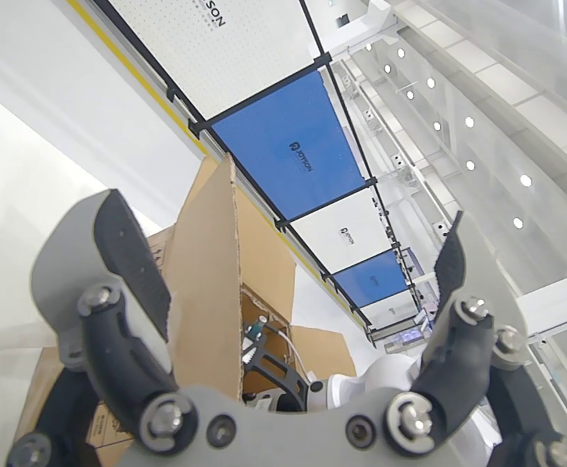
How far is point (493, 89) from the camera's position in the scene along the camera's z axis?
227.55 inches

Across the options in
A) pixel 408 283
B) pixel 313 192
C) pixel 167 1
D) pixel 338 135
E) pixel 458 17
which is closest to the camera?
pixel 167 1

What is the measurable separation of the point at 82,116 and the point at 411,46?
8065mm

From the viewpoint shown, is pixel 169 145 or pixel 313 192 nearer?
pixel 169 145

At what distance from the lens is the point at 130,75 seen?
1.93 m

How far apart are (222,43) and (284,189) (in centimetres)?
142.7

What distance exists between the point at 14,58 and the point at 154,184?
802 millimetres

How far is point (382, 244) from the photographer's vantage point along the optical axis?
4.06 m

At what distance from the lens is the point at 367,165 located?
3085 mm

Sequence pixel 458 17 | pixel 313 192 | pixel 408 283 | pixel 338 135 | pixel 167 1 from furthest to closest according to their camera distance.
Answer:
pixel 458 17 → pixel 408 283 → pixel 313 192 → pixel 338 135 → pixel 167 1

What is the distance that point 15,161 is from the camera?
39.8cm

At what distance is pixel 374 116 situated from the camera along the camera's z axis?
7.84 meters

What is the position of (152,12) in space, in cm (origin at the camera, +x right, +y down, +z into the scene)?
(-78.6, -131.5, 182.9)

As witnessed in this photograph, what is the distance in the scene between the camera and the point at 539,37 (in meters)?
4.96

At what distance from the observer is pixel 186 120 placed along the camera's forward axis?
8.015ft

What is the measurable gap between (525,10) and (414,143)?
10.990ft

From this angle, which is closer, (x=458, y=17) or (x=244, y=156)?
(x=244, y=156)

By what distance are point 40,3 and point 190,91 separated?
98.7cm

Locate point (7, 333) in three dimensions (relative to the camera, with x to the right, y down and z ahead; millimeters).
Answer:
(-272, 99, 332)

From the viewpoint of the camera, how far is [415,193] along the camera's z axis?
289.87 inches

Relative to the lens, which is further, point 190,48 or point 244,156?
point 244,156

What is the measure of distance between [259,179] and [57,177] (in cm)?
256.2

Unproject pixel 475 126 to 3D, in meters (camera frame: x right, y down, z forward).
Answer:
(4.063, -2.252, 6.646)
